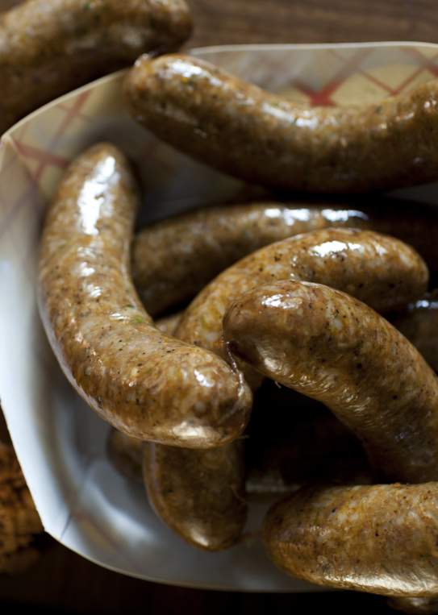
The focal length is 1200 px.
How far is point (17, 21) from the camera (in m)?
0.48
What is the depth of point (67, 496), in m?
0.46
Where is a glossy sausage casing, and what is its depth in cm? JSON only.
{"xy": [121, 322], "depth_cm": 40.1}
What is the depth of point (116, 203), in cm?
46.7
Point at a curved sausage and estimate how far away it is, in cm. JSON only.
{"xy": [287, 260], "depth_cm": 41.5}
